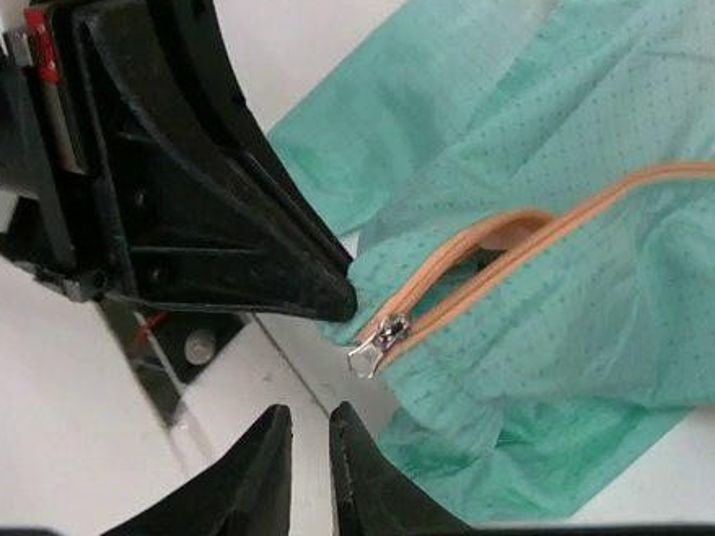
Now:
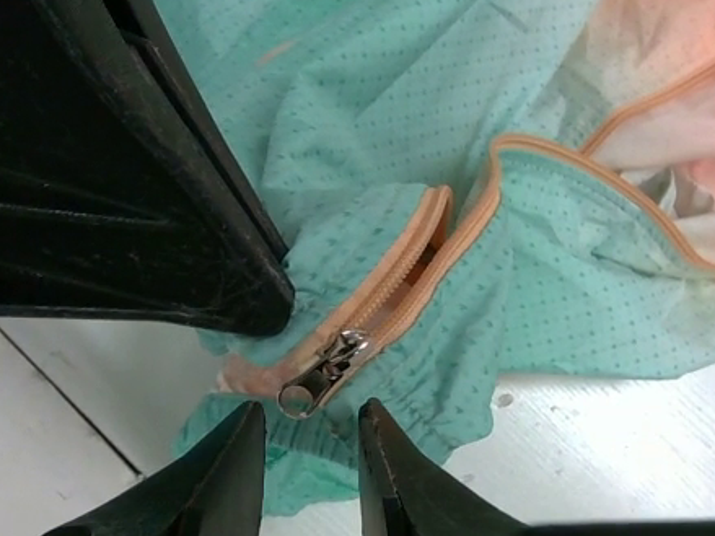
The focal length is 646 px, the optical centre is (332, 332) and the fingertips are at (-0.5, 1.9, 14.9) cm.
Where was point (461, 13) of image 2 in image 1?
[609, 70]
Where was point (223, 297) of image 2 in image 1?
[305, 295]
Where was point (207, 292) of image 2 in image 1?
[296, 292]
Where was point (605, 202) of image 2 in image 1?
out of view
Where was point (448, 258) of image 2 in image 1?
[504, 263]
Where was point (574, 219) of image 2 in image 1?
out of view
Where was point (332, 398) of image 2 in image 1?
[387, 365]
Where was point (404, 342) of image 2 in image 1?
[452, 327]
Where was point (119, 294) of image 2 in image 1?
[254, 297]
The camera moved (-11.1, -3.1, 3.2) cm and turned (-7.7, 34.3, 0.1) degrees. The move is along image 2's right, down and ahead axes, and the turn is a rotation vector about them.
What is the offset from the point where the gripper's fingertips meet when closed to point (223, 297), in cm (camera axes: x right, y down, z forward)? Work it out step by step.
In image 1: (305, 295)
Lens distortion: small
Without the rotation = (305, 295) rotated by (7.7, -34.3, -0.1) degrees = (-156, 184)
Shift in x = -156 − 223 = -379 px
Pixels from centre = -156 − 332 = -488 px
Depth = (focal length × move right − pixels from centre × move ahead) ÷ shift = (646 × (-11.1) − (-488) × 3.2) ÷ (-379) = (-7170.6 − (-1561.6)) ÷ (-379) = -5609 ÷ (-379) = 14.8 cm
Right of the camera = (x − centre x) × depth ÷ focal length = (223 − 332) × 14.8 ÷ 646 = -2.5 cm
Down from the camera = (y − centre y) × depth ÷ focal length = (297 − 332) × 14.8 ÷ 646 = -0.8 cm
From the fingertips = (right, down, depth) − fingertips = (-2.5, -0.8, 14.8) − (-0.5, 1.9, 14.9) = (-2.0, -2.7, -0.1) cm
Between the fingers? no
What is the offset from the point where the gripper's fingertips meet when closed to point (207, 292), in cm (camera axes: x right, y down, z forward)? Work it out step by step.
In image 1: (296, 292)
Lens distortion: small
Without the rotation = (296, 292) rotated by (7.7, -34.3, -0.1) degrees = (-171, 179)
Shift in x = -171 − 207 = -378 px
Pixels from centre = -171 − 332 = -503 px
Depth = (focal length × move right − pixels from centre × move ahead) ÷ shift = (646 × (-11.1) − (-503) × 3.2) ÷ (-378) = (-7170.6 − (-1609.6)) ÷ (-378) = -5561 ÷ (-378) = 14.7 cm
Right of the camera = (x − centre x) × depth ÷ focal length = (207 − 332) × 14.7 ÷ 646 = -2.8 cm
Down from the camera = (y − centre y) × depth ÷ focal length = (292 − 332) × 14.7 ÷ 646 = -0.9 cm
From the fingertips = (right, down, depth) − fingertips = (-2.8, -0.9, 14.7) − (-0.5, 1.9, 14.9) = (-2.3, -2.8, -0.2) cm
Between the fingers? no
